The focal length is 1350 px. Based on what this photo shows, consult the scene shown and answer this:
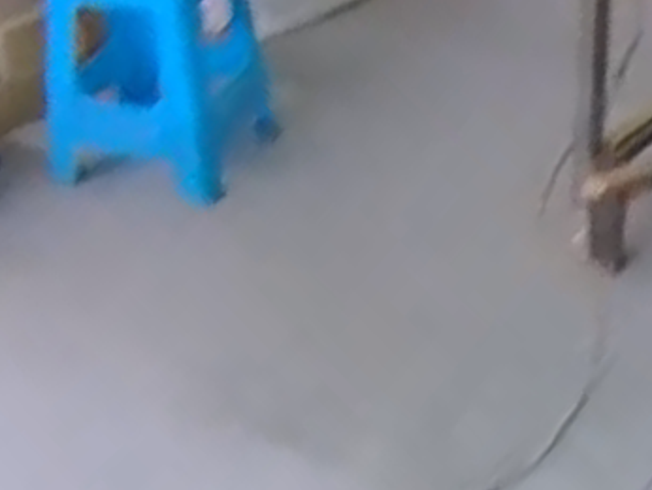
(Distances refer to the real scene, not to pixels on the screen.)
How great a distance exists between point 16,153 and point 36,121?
98 millimetres

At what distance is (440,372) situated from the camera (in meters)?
2.410

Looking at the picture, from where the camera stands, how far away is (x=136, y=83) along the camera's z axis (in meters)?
2.707

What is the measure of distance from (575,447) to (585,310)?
0.514 meters

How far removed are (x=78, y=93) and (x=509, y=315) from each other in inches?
37.17

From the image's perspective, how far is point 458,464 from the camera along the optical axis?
224.5cm

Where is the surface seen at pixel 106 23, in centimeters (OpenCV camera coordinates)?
(-41.7, -42.4, 262.8)

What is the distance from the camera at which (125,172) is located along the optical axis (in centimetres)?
266.3

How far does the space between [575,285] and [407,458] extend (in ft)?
1.409

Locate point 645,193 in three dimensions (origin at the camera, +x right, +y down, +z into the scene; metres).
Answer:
(0.552, -0.088, 2.300)

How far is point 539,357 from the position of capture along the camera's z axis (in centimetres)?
235.5

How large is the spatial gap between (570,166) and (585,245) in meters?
0.248

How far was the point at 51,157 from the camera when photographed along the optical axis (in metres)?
2.597

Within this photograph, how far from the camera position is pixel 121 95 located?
8.869 feet

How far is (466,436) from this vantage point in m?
2.299

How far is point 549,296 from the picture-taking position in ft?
7.908

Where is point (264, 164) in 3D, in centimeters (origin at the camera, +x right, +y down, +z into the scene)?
(-12.0, -16.0, 272.0)
